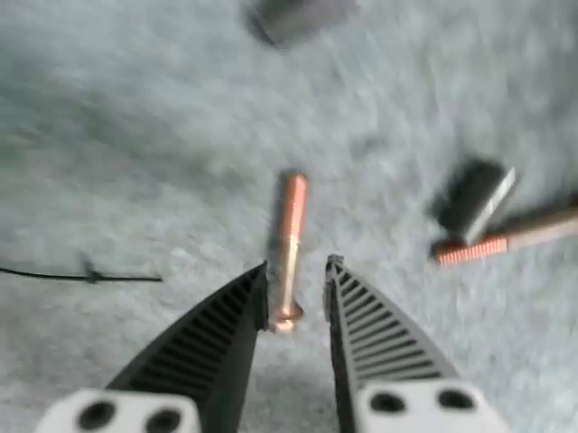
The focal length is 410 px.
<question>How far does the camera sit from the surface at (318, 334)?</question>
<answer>The surface at (318, 334) sits about 20.1 centimetres away.</answer>
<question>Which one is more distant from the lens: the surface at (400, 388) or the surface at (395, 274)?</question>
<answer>The surface at (395, 274) is further away.</answer>
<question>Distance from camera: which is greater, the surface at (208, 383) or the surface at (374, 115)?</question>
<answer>Looks like the surface at (374, 115).</answer>
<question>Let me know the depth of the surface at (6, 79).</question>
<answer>About 17.8 centimetres.</answer>
